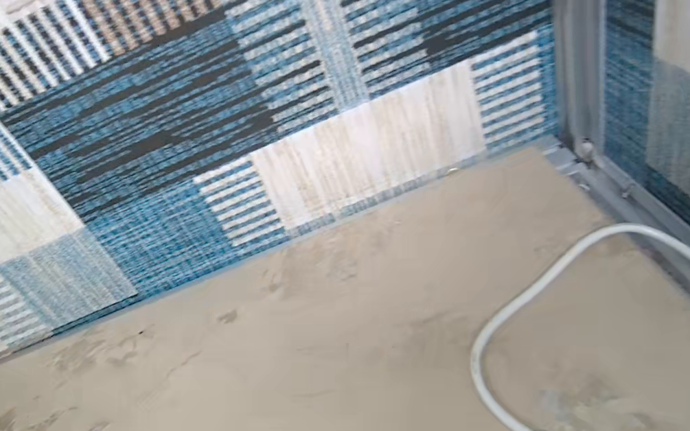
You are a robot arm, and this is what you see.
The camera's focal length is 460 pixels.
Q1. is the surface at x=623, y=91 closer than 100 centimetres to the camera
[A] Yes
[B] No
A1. A

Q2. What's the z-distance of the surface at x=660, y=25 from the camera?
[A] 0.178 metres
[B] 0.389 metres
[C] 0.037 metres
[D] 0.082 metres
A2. B

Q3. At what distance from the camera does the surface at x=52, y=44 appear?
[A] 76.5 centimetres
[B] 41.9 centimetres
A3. B

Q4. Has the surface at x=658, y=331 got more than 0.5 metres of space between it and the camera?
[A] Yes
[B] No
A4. B

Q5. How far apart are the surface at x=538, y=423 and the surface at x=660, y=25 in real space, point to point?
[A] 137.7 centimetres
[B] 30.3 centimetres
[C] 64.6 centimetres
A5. B

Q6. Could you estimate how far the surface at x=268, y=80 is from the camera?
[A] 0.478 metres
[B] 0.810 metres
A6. A

